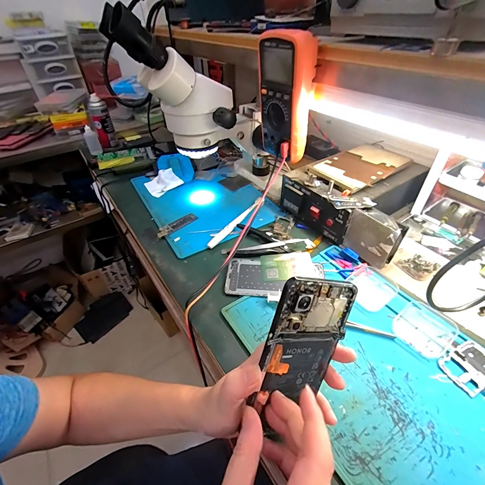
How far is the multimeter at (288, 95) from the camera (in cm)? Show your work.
Opposite edges: (290, 29), (290, 163)
Real span ≈ 21.4 cm
Span in pixels = 163 − 29 = 134 px
Focal length ≈ 260 px
Depth = focal length × real span / span in pixels = 260 × 21.4 / 134 = 41.5 cm
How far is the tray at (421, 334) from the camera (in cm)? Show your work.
Opposite edges: (396, 315), (450, 347)
Real span ≈ 8.5 cm
Span in pixels = √((450 − 396)² + (347 − 315)²) = 63 px
Depth = focal length × real span / span in pixels = 260 × 8.5 / 63 = 35.1 cm
